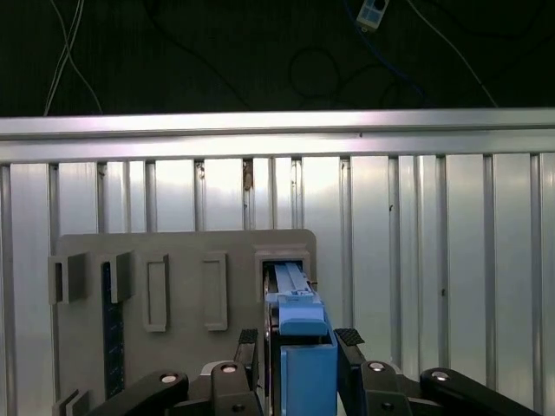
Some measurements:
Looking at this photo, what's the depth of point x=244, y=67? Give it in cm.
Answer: about 111.4 centimetres
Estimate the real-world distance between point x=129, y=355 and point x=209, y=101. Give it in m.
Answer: about 0.974 metres
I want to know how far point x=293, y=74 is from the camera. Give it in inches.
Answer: about 43.9 inches
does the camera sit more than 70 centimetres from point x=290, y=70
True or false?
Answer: true
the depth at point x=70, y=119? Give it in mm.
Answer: about 280 millimetres
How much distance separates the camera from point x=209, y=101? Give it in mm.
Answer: about 1119 millimetres
